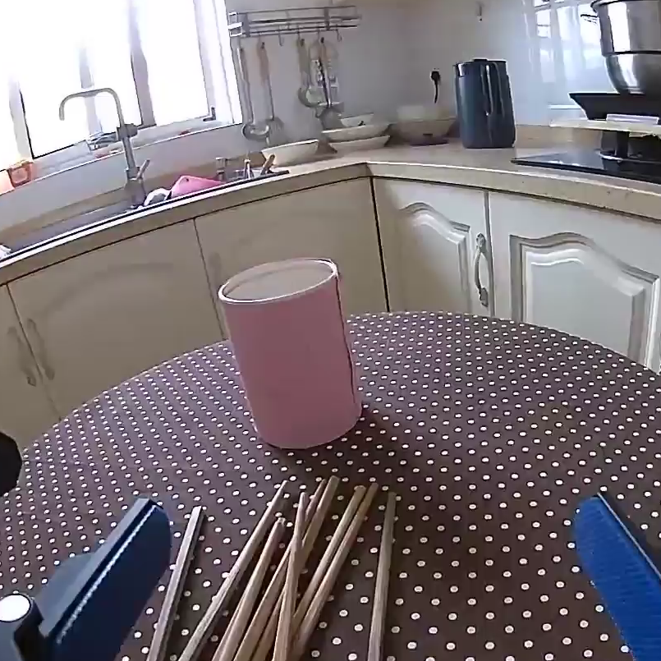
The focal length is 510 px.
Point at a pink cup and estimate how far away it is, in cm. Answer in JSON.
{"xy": [286, 323], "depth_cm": 30.7}
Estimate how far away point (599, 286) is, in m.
0.720
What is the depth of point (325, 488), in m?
0.298
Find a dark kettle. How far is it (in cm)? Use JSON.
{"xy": [486, 120], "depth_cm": 114.0}
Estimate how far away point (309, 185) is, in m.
1.115
